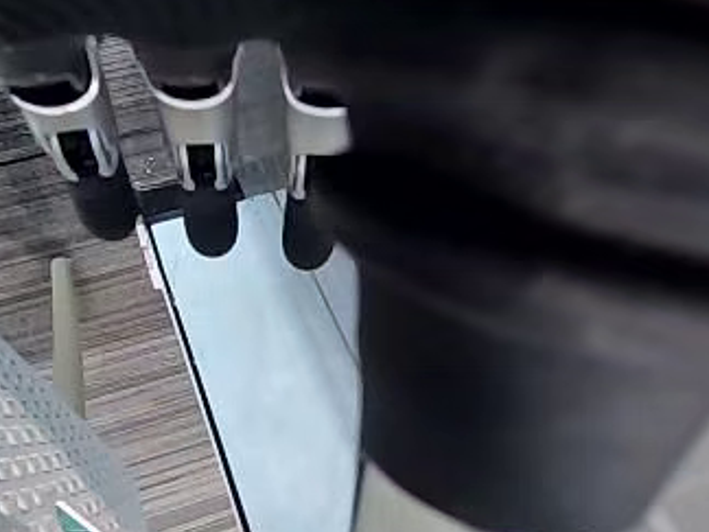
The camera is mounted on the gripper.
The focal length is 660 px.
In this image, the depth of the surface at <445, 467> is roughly seven centimetres.
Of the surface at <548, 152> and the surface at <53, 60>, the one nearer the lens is the surface at <548, 152>.
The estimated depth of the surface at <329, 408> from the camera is fifty-five centimetres.
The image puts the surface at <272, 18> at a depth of seven centimetres.
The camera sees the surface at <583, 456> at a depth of seven centimetres.
